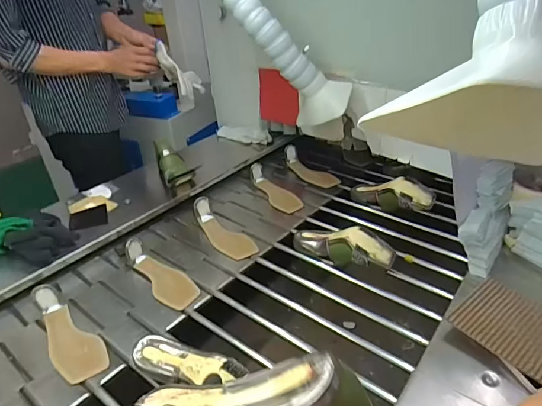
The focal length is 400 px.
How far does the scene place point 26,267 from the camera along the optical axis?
33.58 inches

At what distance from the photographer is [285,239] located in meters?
0.916

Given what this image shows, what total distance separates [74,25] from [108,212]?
22.69 inches

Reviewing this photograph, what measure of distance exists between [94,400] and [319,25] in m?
1.151

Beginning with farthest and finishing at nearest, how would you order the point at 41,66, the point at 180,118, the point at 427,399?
the point at 180,118, the point at 41,66, the point at 427,399

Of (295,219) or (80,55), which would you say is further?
(80,55)

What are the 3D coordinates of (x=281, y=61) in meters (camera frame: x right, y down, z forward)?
(0.025, -0.332, 0.931)

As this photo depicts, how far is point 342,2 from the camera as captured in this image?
1.185 m

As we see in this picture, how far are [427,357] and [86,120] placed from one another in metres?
1.157

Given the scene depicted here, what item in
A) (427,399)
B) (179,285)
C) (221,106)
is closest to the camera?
(427,399)

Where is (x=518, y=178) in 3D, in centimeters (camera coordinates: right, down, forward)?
(52.7, -5.2, 81.6)

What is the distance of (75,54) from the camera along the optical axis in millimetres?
1102

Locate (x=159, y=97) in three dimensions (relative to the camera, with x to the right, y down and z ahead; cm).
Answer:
(-43.0, -40.8, 156.1)

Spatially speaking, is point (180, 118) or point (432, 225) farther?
point (180, 118)

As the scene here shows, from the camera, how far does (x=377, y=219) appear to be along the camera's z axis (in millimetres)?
976

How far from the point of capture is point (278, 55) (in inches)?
36.28

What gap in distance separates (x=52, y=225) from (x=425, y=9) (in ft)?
3.426

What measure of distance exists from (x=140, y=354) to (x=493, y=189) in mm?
683

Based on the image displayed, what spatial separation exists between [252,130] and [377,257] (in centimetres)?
67.8

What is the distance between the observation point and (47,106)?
117.9cm

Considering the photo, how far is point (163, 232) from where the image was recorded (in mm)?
986

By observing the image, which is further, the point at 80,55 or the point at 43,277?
the point at 80,55

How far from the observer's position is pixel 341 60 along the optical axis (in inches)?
49.55
